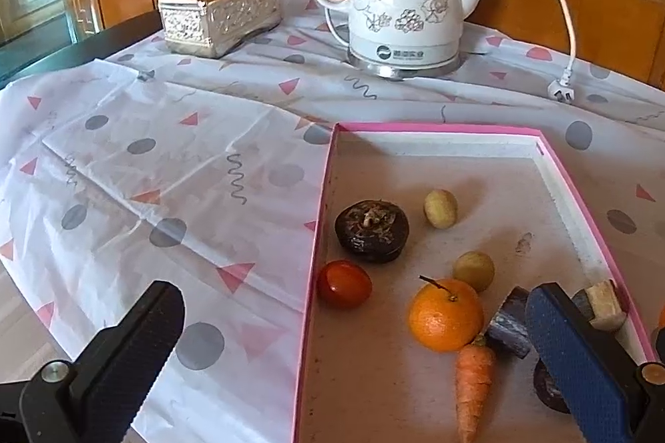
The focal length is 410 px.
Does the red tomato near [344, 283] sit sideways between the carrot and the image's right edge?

no

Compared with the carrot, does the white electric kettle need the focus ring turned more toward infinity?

yes

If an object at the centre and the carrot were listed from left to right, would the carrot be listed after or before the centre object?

after

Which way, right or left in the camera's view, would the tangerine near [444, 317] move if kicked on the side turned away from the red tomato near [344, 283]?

left

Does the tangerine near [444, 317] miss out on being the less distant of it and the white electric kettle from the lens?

no

